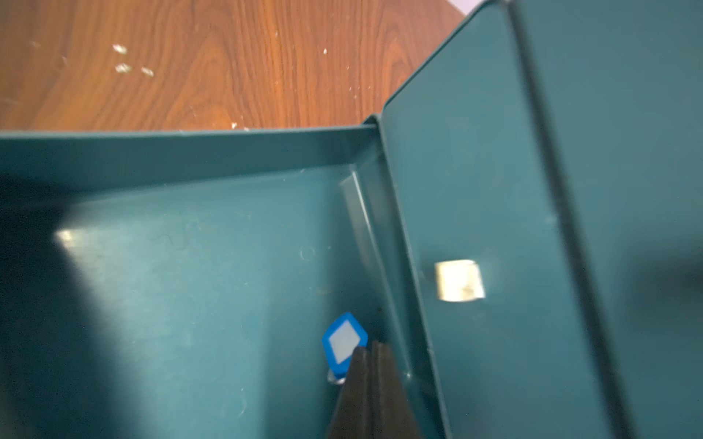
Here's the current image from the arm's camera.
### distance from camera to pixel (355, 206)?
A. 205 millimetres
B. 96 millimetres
A

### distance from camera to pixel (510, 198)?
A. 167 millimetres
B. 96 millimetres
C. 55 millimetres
B

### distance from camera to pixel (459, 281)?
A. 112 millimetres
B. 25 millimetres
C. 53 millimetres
A

